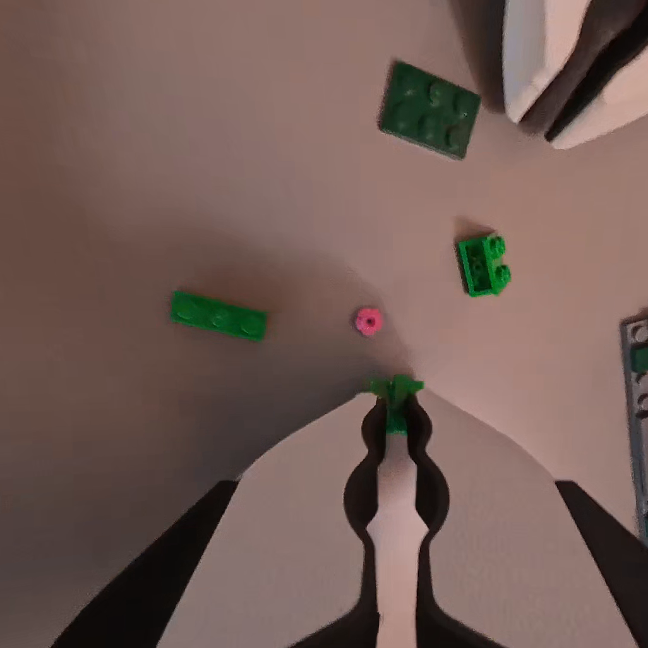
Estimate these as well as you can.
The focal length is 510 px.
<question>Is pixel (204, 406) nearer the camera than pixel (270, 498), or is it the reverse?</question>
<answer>pixel (270, 498)</answer>
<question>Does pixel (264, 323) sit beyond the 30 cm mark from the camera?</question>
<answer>no</answer>
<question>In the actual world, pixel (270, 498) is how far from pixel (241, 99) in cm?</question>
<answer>10.2 cm</answer>
